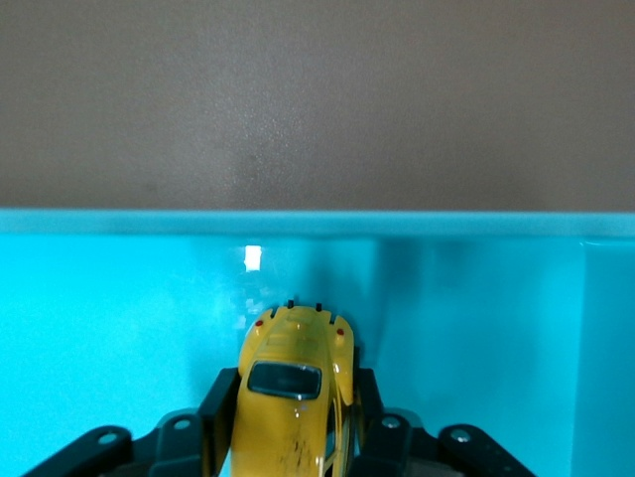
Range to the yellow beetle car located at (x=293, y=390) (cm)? 13 centimeters
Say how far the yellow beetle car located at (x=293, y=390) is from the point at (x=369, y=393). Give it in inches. 1 inch
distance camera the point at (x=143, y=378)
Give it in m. 0.17 meters
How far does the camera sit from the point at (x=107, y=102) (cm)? 16 centimeters
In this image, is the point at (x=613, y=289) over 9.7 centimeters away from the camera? yep
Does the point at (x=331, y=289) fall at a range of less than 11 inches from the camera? yep
